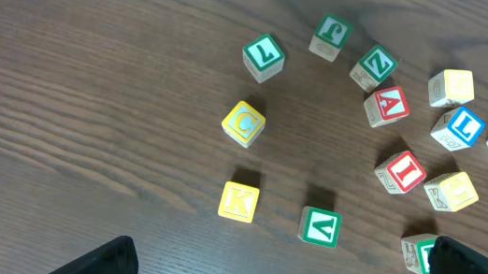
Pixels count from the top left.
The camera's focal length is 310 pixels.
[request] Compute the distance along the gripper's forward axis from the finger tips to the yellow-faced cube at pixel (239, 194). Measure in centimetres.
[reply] Around 14.7 cm forward.
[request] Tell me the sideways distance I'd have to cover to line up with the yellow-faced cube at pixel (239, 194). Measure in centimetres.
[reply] It comes to 3.5 cm to the left.
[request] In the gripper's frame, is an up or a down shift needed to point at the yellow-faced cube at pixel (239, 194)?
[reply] You'd move down.
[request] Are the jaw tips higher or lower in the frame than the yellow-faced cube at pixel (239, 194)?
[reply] The jaw tips are lower in the frame.
